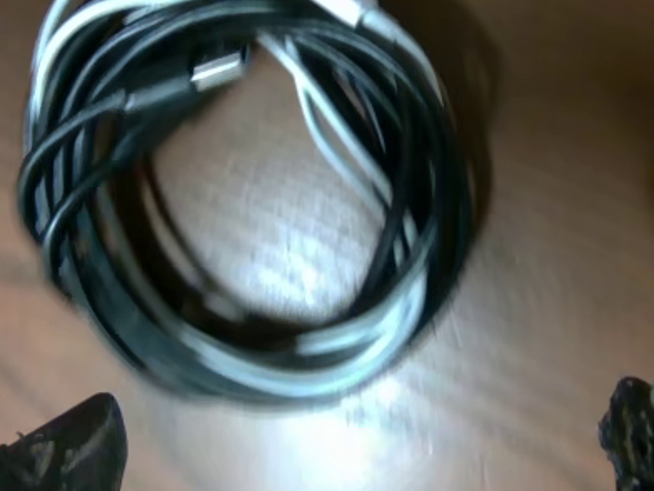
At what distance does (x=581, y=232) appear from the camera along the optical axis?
13.7 centimetres

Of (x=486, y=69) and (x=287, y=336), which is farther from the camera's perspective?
(x=287, y=336)

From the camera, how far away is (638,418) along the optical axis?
0.082m

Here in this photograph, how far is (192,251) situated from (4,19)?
0.310 ft

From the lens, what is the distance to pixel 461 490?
16.4 centimetres

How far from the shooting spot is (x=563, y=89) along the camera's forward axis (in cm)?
13.1

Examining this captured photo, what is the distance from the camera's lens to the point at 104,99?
5.33 inches

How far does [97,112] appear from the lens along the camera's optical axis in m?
0.136

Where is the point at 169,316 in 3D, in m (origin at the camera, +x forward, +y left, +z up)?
(0.160, 0.046, -0.021)

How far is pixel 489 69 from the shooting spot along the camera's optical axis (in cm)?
13.5

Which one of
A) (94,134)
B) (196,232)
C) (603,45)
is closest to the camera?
(603,45)

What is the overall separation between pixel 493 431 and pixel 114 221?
0.128m

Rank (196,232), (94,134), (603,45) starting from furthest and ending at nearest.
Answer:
(196,232)
(94,134)
(603,45)

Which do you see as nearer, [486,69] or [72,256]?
[486,69]

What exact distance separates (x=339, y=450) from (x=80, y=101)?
5.04 inches

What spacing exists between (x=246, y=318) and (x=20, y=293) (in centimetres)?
8.8

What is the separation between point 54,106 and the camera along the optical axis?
5.85 inches

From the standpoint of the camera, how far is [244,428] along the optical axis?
18.2cm

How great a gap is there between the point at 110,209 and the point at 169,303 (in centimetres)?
3.2

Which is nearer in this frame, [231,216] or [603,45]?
[603,45]

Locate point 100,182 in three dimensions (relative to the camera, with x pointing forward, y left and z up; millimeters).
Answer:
(152, 62, 17)

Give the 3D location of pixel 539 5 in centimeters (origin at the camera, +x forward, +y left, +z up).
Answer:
(12.9, -5.2, 5.8)

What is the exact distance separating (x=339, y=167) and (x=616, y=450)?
0.096 meters
